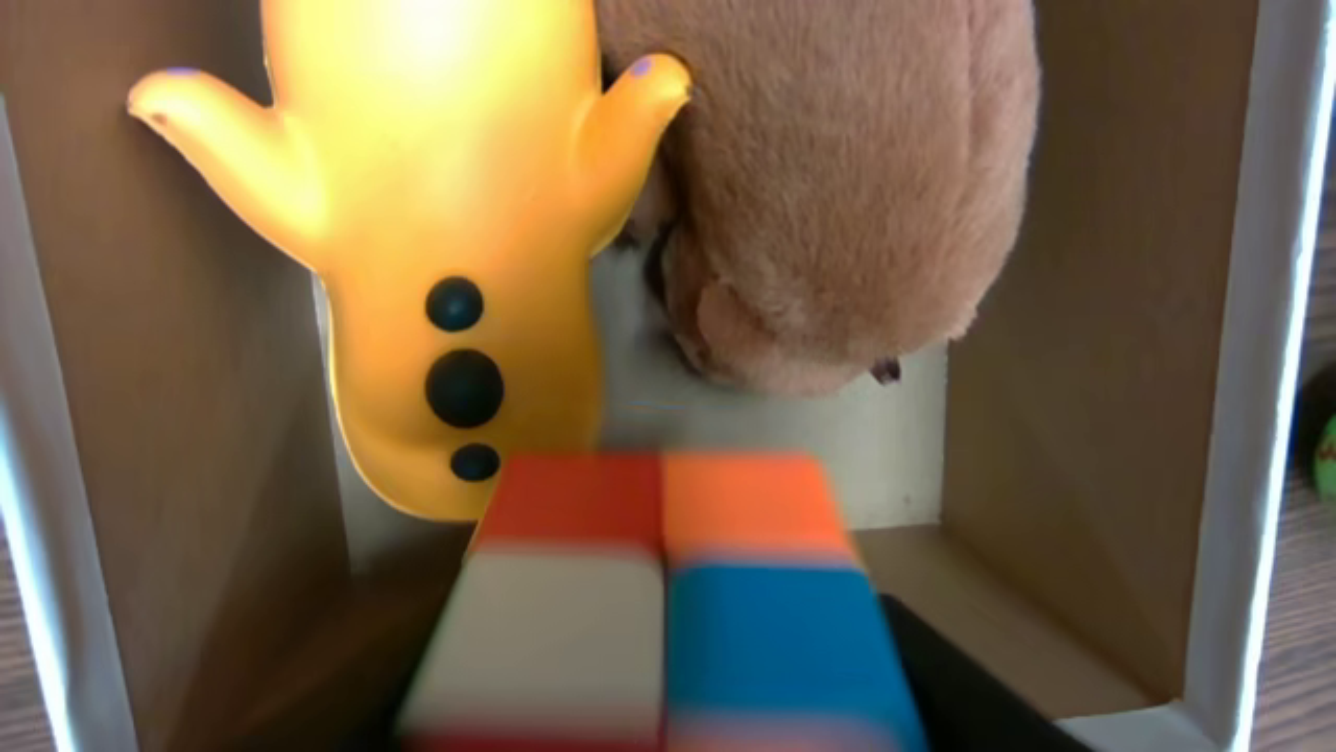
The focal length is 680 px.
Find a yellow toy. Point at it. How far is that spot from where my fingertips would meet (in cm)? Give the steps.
Where the fingertips would meet: at (663, 618), depth ≈ 9.5 cm
Yellow toy: at (439, 166), depth ≈ 12.3 cm
Ahead = object depth - fingertip depth = 12.3 - 9.5 = 2.8 cm
Right of the fingertips ≈ -4.1 cm
Down from the fingertips ≈ -7.2 cm
Total distance = √(ahead² + right² + down²) = √(2.8² + (-4.1)² + (-7.2)²) = 8.7 cm
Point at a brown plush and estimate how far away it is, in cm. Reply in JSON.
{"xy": [831, 201], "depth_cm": 11.3}
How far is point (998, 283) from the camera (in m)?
0.174
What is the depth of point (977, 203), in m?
0.112
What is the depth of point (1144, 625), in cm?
13.2
